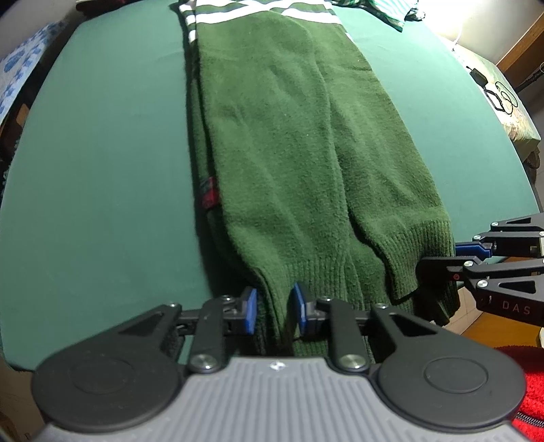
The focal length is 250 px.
In this photo, of the spot at pixel (x=346, y=163) and the spot at pixel (x=362, y=352), the more distant one is the spot at pixel (x=346, y=163).
Of the green tabletop located at (x=101, y=153) and the spot at pixel (x=465, y=238), the more distant from the viewpoint is the spot at pixel (x=465, y=238).
The distance between the camera and the green knit sweater located at (x=289, y=135) comes out to 19.3 cm.
As far as I can tell, the spot at pixel (x=461, y=130) is 26.9 cm from the camera.
The segment joining the spot at pixel (x=390, y=46) and the green knit sweater located at (x=289, y=135) has a length of 29.6 cm.
The spot at pixel (x=390, y=46) has a depth from the camera of 30.1 cm.
